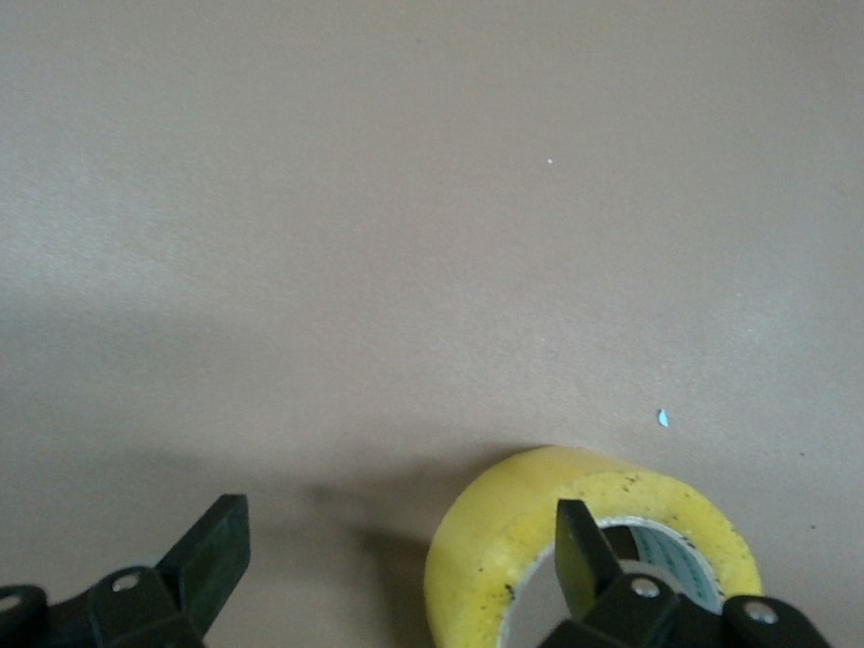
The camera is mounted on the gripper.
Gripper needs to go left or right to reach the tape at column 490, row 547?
right
